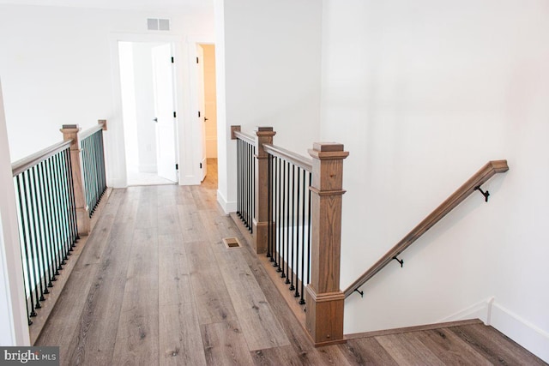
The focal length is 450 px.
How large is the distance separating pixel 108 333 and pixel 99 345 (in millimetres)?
121

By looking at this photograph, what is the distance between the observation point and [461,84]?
3008 millimetres

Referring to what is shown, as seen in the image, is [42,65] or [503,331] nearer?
[503,331]

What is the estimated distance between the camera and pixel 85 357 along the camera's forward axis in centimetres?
220

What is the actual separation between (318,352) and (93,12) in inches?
220

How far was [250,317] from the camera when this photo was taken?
2.64 m

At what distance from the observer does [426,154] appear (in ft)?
11.1

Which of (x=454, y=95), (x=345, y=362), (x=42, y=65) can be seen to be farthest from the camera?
(x=42, y=65)

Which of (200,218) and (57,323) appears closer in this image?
(57,323)

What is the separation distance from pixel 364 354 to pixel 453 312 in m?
1.15

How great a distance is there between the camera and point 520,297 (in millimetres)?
2512

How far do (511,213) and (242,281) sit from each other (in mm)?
1782

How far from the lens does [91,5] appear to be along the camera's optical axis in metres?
5.84

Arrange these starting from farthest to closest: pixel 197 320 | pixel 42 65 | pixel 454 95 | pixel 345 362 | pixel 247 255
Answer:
pixel 42 65, pixel 247 255, pixel 454 95, pixel 197 320, pixel 345 362

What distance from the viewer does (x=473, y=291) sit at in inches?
114

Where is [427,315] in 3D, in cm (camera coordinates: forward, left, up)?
(337, -116, -100)

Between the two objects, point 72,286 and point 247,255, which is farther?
point 247,255

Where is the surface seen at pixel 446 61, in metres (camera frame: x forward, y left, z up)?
(3.15, -1.22, 0.86)

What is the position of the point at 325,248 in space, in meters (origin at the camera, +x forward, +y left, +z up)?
(2.32, -0.27, -0.34)

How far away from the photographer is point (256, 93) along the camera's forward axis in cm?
499

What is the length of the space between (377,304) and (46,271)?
109 inches

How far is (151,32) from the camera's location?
20.5ft

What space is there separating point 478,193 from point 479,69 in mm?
788
